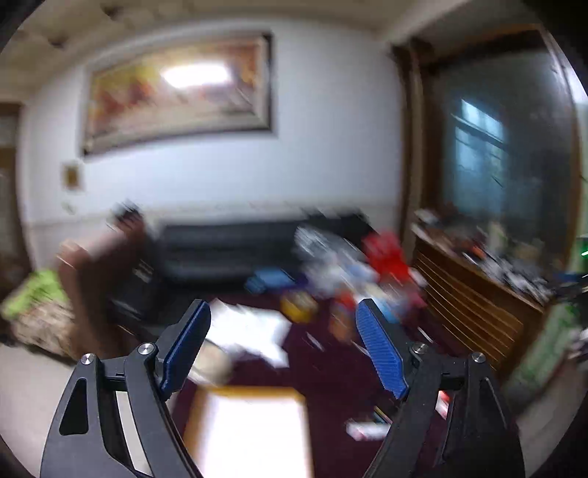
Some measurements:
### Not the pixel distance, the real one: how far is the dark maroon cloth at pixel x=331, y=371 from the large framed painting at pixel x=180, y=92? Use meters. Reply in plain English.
The 3D distance between the dark maroon cloth at pixel x=331, y=371 and the large framed painting at pixel x=180, y=92 comes to 2.09 m.

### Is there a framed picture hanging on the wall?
Yes, there is.

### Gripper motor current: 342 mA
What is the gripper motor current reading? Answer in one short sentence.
The gripper motor current is 342 mA.

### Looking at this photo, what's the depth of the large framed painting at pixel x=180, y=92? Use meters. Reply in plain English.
The large framed painting at pixel x=180, y=92 is at a depth of 1.45 m.

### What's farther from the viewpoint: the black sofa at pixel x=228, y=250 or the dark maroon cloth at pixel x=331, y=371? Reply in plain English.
Comparing the dark maroon cloth at pixel x=331, y=371 and the black sofa at pixel x=228, y=250, the more distant object is the black sofa.

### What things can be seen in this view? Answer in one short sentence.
A black sofa, a framed picture, a wooden cabinet, a dark table surface with clutter, a bright white panel with a tan border and two gripper fingers with blue pads are in view.

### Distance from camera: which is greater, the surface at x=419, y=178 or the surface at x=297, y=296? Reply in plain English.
In terms of distance to the camera, between the surface at x=419, y=178 and the surface at x=297, y=296 the larger belongs to the surface at x=419, y=178.

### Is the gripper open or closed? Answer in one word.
Open

